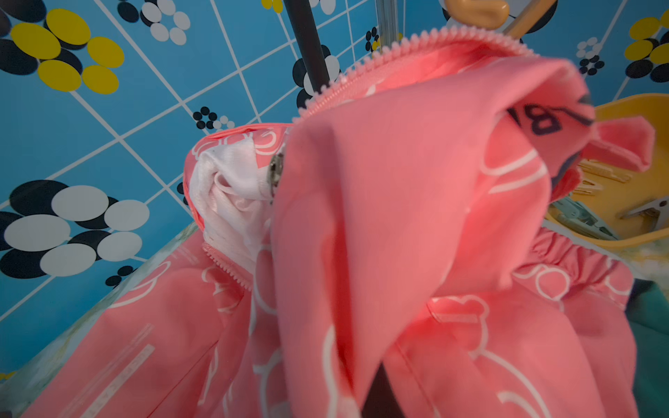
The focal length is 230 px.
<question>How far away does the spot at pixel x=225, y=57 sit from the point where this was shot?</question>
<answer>40.1 cm</answer>
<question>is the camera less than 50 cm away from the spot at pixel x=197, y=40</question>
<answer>Yes</answer>
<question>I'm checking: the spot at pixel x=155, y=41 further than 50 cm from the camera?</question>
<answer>No</answer>
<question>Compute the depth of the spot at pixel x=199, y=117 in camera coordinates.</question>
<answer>41.1 cm</answer>
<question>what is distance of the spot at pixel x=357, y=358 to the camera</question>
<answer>6.6 cm</answer>
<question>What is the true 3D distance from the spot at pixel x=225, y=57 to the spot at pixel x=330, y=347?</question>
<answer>47.2 cm</answer>
